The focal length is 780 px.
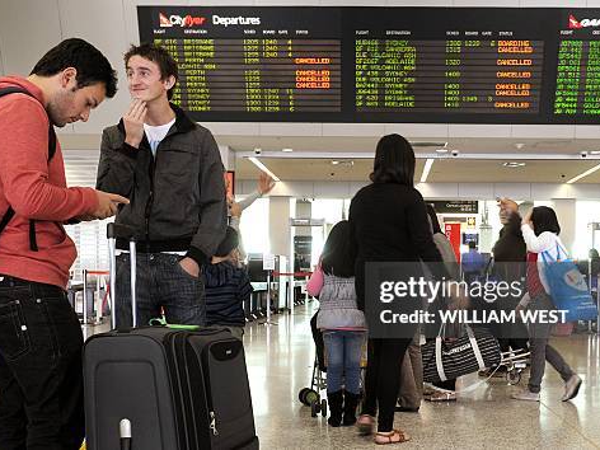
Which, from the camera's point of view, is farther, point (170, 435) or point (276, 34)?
point (276, 34)

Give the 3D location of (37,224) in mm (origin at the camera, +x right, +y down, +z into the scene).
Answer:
(-690, -2, 2056)

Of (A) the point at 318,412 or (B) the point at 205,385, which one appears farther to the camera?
(A) the point at 318,412

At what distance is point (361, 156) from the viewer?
12030 millimetres

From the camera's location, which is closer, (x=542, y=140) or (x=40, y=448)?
(x=40, y=448)

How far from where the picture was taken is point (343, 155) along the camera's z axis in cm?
1200

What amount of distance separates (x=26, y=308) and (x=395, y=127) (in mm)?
7620

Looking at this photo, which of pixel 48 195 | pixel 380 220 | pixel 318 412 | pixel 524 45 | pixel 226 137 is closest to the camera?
pixel 48 195

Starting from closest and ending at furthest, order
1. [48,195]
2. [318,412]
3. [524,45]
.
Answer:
[48,195] < [318,412] < [524,45]

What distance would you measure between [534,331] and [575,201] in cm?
1605

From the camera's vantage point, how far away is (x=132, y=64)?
265 centimetres

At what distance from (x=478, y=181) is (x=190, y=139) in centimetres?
1741

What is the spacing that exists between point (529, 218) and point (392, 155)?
2237 millimetres

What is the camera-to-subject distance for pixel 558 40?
8511 millimetres

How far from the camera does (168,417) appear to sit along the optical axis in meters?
2.09

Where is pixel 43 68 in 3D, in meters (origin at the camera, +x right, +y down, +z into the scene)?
(-0.71, -0.43, 2.16)

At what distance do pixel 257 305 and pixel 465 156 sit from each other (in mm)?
4883

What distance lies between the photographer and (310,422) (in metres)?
4.72

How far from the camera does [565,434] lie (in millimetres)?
4455

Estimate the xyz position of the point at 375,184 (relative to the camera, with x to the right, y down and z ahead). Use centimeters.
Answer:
(40, -21, 419)

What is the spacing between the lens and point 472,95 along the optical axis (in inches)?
346

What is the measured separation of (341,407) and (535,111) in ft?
17.6

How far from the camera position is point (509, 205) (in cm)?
666
